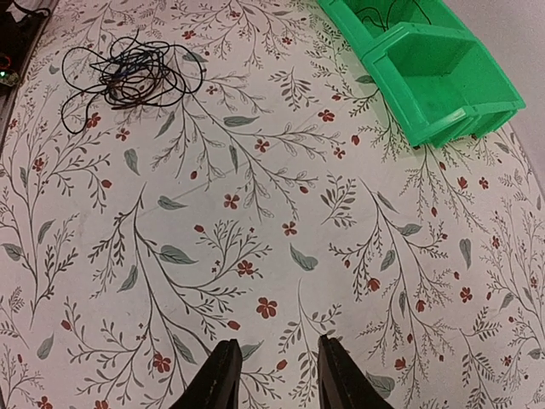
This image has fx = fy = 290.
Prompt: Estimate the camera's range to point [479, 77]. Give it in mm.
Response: Looks like 299 millimeters.

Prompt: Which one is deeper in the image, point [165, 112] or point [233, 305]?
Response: Point [165, 112] is farther.

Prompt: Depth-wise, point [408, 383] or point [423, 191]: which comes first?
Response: Point [408, 383], I think.

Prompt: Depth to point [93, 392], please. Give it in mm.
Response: Roughly 172 millimeters from the viewpoint.

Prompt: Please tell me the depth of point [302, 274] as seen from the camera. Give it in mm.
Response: Roughly 231 millimeters.

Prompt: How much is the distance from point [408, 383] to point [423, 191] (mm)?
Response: roughly 189 millimeters

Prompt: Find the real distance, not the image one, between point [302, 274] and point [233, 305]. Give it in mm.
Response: Estimated: 61 millimeters.

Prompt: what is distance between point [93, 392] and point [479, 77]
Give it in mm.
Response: ~551 millimeters

